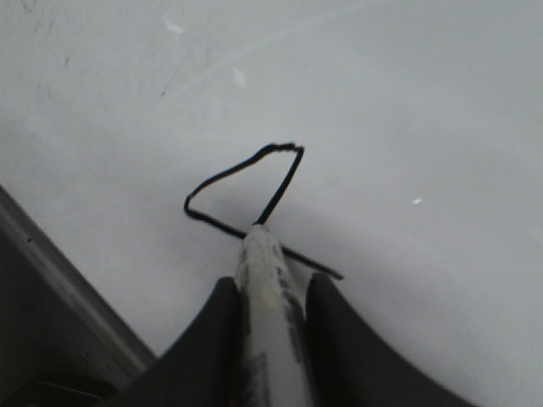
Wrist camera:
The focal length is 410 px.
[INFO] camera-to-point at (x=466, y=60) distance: 14 cm.
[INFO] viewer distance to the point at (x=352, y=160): 16 cm.
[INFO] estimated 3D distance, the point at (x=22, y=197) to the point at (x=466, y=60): 23 cm.
